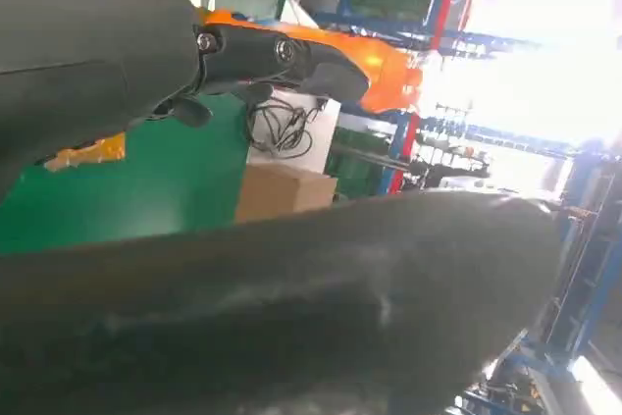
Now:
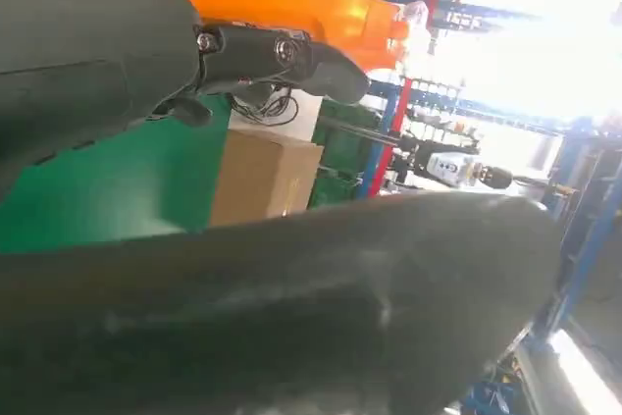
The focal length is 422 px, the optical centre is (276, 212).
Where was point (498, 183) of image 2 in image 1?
hidden
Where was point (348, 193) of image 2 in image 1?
hidden
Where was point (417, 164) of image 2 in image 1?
[427, 188]
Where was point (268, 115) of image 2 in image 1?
[283, 148]
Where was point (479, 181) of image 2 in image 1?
hidden
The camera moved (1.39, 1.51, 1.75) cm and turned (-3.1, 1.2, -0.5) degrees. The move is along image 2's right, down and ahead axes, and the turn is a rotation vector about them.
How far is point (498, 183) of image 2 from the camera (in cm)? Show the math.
In image 1: hidden, so can't triangulate
Depth ≈ 273.5 cm
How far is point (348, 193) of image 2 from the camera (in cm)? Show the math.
In image 1: hidden, so can't triangulate
Depth ≈ 240.3 cm
